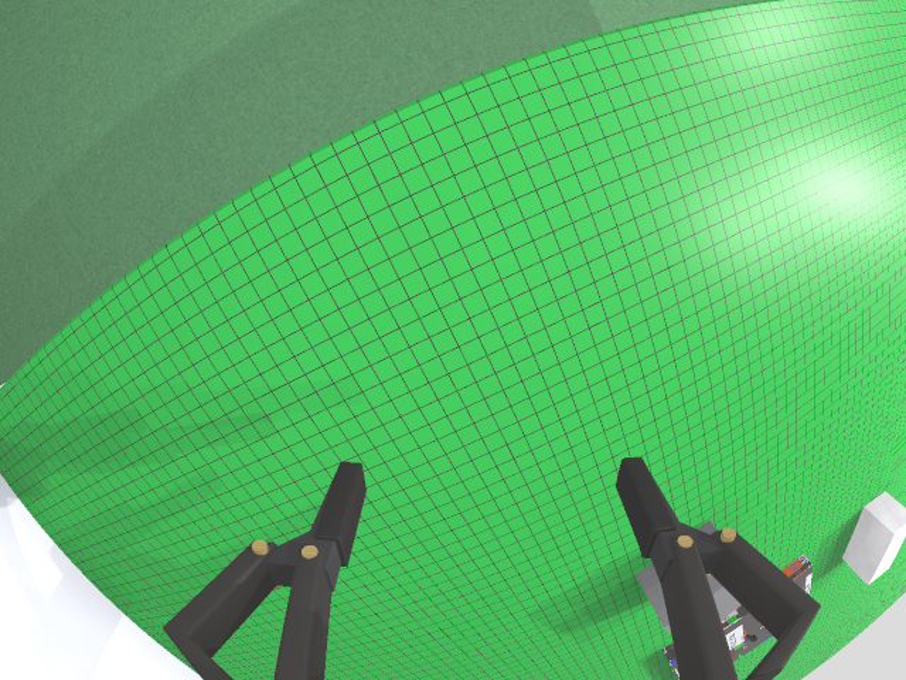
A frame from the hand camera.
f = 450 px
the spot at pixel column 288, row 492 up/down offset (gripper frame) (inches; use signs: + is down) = 3
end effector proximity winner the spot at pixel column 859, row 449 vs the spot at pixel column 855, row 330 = spot at pixel column 855, row 330
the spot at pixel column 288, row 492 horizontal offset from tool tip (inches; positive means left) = 4
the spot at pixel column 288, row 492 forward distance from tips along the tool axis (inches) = 3
